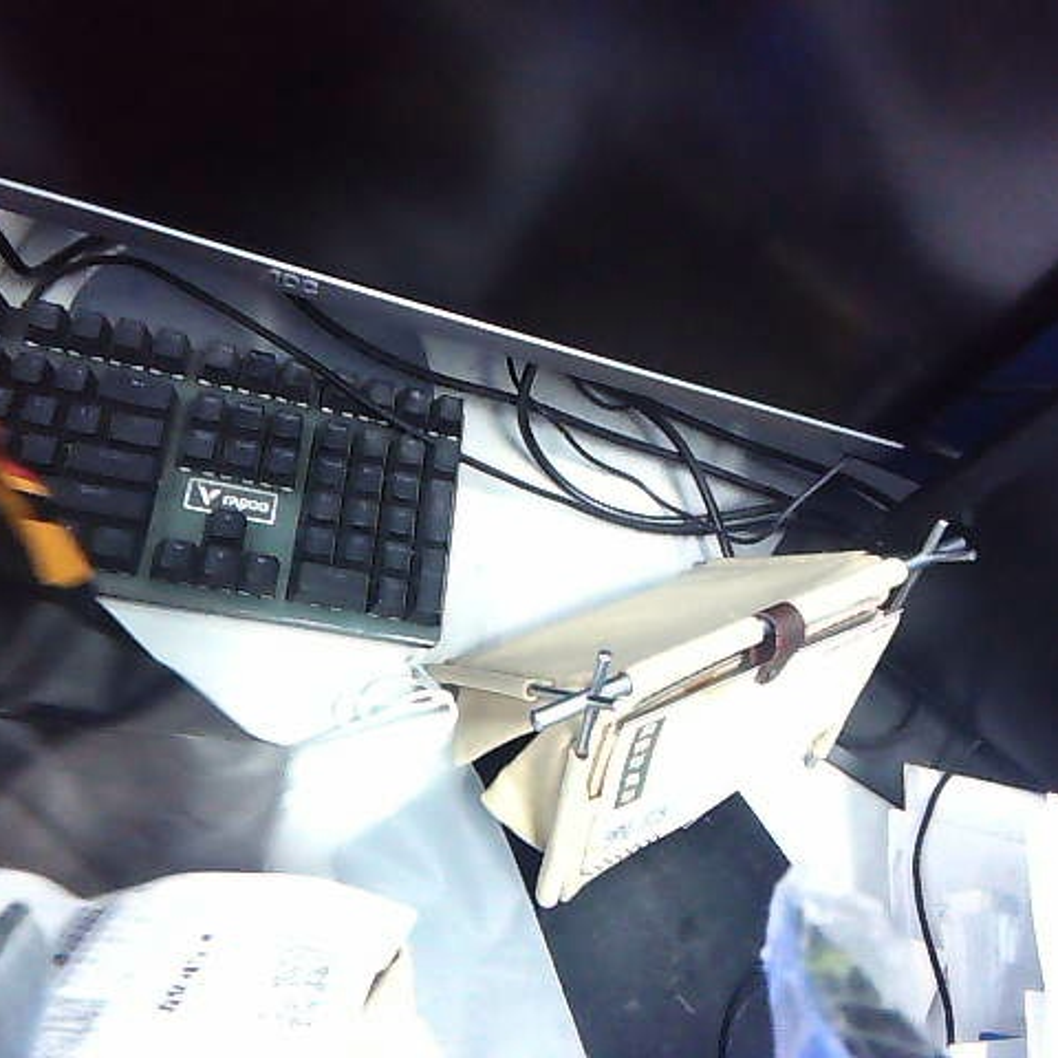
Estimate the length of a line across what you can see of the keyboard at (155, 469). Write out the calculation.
Real size ≈ 13.6 cm
Opposite edges: (128, 598), (184, 335)
Size in pixels = √((184 − 128)² + (598 − 335)²) = 269 px
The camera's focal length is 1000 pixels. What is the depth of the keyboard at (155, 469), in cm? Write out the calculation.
Depth = focal length × real size ÷ size in pixels = 1000 × 13.6 ÷ 269 = 50.6 cm
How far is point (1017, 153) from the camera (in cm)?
35.3
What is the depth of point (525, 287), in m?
0.426
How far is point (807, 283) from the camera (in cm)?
41.6
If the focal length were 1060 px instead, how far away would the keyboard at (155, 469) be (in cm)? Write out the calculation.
Depth = focal length × real size ÷ size in pixels = 1060 × 13.6 ÷ 269 = 53.6 cm
